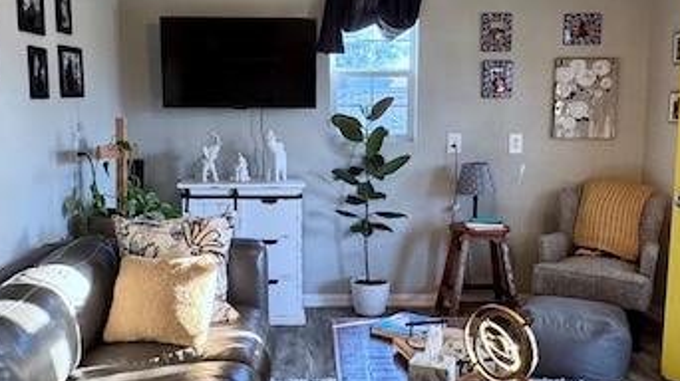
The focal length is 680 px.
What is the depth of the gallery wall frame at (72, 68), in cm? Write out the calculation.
Edges: (69, 45), (72, 98)
Physical size ~ 27.0 cm
Size in the image = sqrt((72 - 69)**2 + (98 - 45)**2) = 53 px
Depth = focal length * physical size / size in the image = 680 * 27.0 / 53 = 346.4 cm
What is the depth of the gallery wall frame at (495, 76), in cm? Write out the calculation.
Edges: (497, 58), (497, 99)
Physical size ~ 26.9 cm
Size in the image = 99 - 58 = 41 px
Depth = focal length * physical size / size in the image = 680 * 26.9 / 41 = 446.1 cm
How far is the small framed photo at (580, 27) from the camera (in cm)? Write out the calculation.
Edges: (562, 29), (602, 29)
Physical size ~ 26.6 cm
Size in the image = 602 - 562 = 40 px
Depth = focal length * physical size / size in the image = 680 * 26.6 / 40 = 452.2 cm
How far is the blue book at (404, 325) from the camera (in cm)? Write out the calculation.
Edges: (371, 329), (446, 321)
Physical size ~ 29.7 cm
Size in the image = sqrt((446 - 371)**2 + (329 - 321)**2) = 75 px
Depth = focal length * physical size / size in the image = 680 * 29.7 / 75 = 269.3 cm
